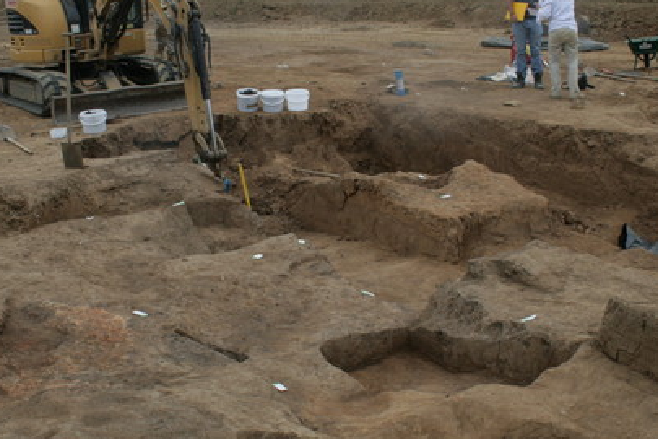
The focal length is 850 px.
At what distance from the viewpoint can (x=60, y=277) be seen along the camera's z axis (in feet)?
21.3

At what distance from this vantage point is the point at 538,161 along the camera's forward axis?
391 inches

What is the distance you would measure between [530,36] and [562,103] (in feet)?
4.86

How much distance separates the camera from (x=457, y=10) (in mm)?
21265

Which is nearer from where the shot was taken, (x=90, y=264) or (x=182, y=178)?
(x=90, y=264)

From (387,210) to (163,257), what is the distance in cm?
248

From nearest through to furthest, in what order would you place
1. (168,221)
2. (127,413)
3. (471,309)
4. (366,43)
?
(127,413)
(471,309)
(168,221)
(366,43)

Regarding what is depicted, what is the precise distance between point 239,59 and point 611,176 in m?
7.80

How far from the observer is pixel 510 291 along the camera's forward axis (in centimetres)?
651

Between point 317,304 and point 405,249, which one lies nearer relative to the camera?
point 317,304

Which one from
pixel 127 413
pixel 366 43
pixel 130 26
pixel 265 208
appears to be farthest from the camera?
pixel 366 43

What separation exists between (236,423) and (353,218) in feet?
15.1

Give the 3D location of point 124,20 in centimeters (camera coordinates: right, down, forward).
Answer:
(-255, -248, 1052)

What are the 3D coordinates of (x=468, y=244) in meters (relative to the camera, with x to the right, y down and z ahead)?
(1.32, 0.24, 8.06)

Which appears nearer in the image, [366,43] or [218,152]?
[218,152]

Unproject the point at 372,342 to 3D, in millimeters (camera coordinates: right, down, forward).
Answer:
(317, 888, 6145)

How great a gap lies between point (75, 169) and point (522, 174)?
5099 mm

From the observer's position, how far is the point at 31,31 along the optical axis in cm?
1083

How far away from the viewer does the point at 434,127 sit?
1063 centimetres

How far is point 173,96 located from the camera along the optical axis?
1084 cm

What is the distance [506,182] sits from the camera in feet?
28.7

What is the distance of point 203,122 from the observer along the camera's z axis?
9.14 meters

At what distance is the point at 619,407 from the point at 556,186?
5.11 metres
